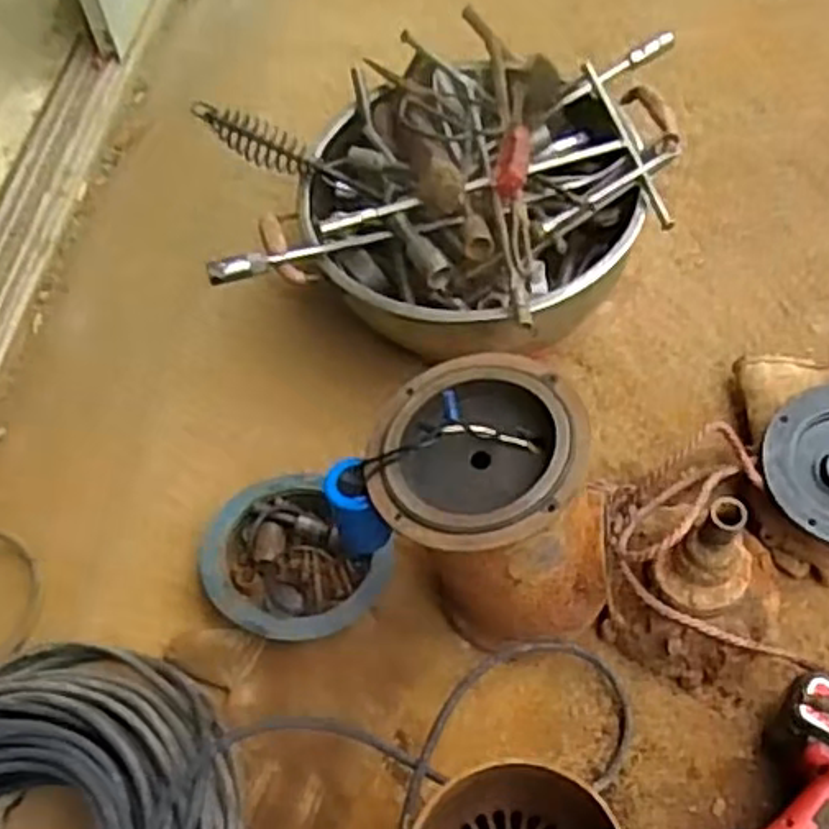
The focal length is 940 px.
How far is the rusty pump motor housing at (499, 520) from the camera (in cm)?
71.5
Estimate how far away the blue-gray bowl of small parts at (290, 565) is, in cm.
78.5
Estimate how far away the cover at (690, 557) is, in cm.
75.9
